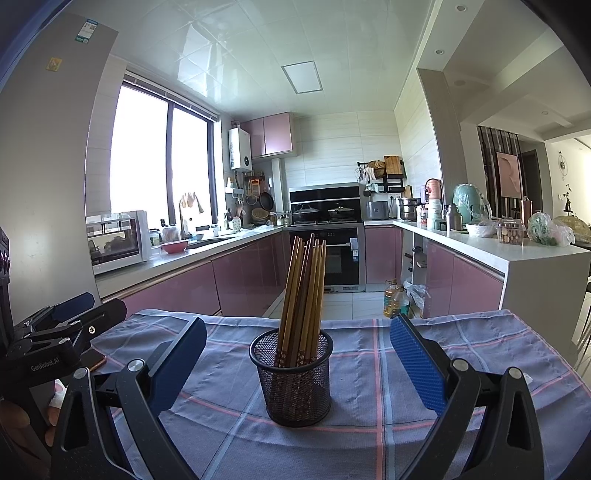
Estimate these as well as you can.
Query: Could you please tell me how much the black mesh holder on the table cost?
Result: The photo doesn't show what the black mesh holder cost, so I can't tell.
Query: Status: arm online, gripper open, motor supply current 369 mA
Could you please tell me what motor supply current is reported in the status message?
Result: The reported motor supply current is 369 mA.
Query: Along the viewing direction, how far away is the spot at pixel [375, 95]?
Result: Depth: 2.08 meters.
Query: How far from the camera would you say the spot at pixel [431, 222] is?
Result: I'd estimate 1.34 meters.
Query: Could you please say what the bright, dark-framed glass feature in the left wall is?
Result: It is a window.
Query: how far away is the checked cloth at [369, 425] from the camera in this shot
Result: Looks like 0.20 meters.
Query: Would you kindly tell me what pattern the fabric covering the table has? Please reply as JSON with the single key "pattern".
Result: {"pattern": "checked"}
